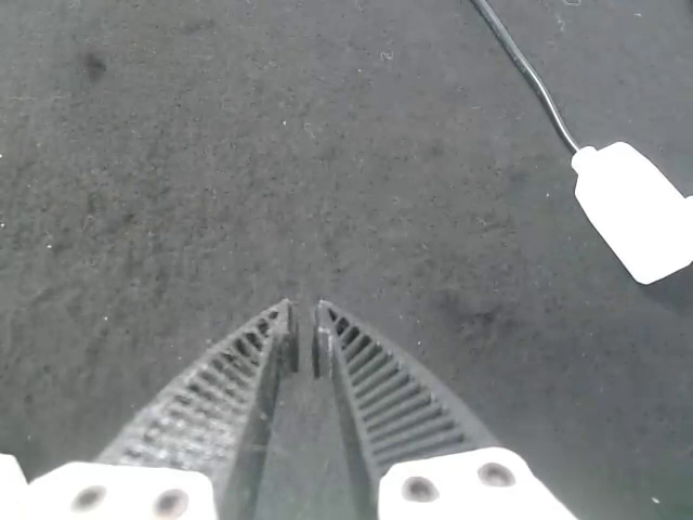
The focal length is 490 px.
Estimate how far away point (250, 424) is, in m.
0.092
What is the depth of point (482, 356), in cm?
18.9
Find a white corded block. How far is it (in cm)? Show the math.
Pixel: (637, 211)
Edges: (600, 233), (669, 180)
Size in pixels = sqrt((669 - 600)^2 + (233 - 180)^2) = 87 px
Real size: about 3.2 cm
Depth = focal length * real size / size in pixels = 490 * 3.2 / 87 = 18.0 cm
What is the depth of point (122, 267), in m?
0.218
